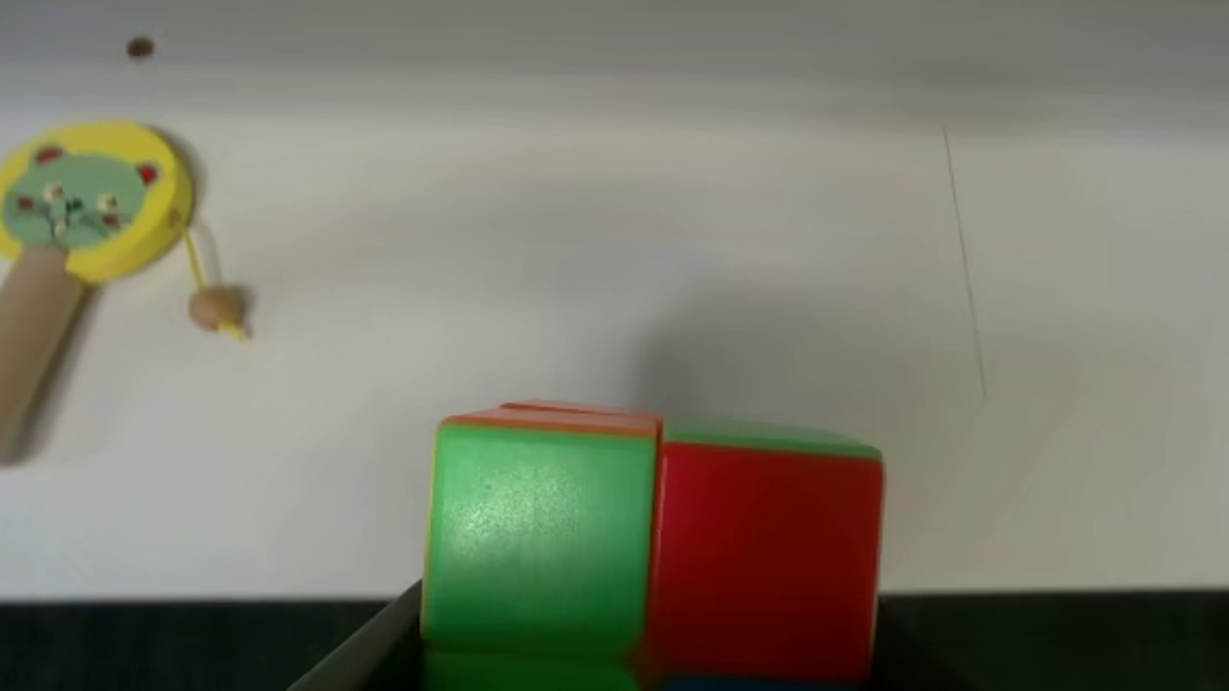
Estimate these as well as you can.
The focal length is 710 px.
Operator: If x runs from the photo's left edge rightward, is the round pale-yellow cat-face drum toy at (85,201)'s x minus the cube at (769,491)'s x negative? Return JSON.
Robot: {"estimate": "yes"}
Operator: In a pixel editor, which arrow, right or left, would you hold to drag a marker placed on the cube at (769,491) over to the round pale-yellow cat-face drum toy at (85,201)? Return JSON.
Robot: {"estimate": "left"}
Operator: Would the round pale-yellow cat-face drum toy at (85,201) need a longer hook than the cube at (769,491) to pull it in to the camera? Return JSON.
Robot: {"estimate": "yes"}
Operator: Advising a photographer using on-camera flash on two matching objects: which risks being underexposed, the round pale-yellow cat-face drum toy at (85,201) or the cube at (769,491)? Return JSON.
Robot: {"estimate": "the round pale-yellow cat-face drum toy"}
